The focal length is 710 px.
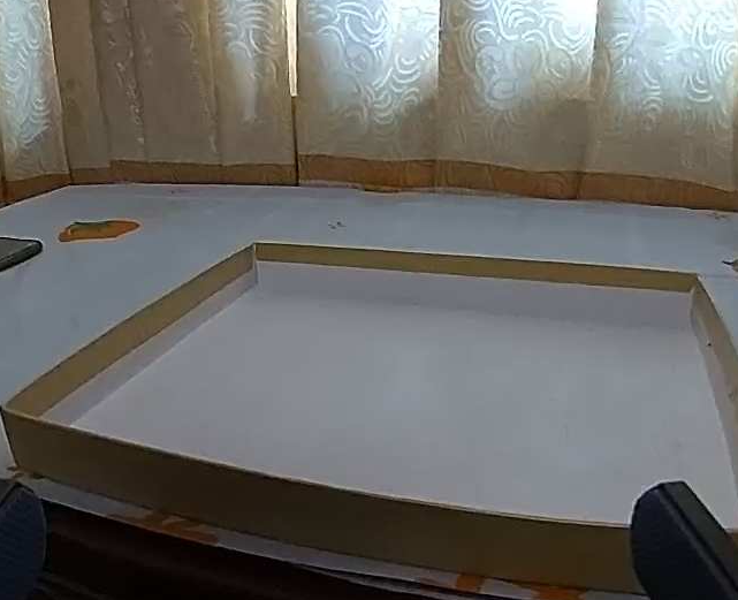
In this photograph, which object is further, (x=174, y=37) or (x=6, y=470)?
(x=174, y=37)

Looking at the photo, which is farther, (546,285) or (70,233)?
(70,233)

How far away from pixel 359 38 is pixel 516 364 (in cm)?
45.5

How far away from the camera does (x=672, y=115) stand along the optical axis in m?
0.627

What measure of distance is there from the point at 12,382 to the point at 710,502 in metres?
0.338

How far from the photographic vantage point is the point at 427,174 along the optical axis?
0.737 meters

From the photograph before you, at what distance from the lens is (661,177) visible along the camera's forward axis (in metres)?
0.658

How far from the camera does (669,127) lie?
0.632 m

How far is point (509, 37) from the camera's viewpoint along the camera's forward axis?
0.642 meters

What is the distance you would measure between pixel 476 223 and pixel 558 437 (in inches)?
13.74

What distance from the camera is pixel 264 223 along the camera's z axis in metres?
0.632

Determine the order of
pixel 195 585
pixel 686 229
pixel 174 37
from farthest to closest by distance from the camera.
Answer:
pixel 174 37
pixel 686 229
pixel 195 585

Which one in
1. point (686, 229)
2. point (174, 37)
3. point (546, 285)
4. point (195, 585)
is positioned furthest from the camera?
point (174, 37)

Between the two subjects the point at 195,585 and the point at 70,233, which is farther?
the point at 70,233

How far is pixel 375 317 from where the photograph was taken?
420 millimetres

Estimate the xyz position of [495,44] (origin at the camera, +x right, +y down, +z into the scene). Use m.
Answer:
(0.126, -0.249, 0.648)

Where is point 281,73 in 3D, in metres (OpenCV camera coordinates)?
(-0.094, -0.245, 0.730)

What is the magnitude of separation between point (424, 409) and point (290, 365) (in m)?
0.081

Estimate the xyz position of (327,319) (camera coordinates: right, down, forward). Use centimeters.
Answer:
(-2.5, 1.2, 41.7)

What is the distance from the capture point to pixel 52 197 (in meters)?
0.801

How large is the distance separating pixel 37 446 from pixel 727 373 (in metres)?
0.305

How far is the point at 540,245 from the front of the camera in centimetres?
55.0

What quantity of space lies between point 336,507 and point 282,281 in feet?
0.885
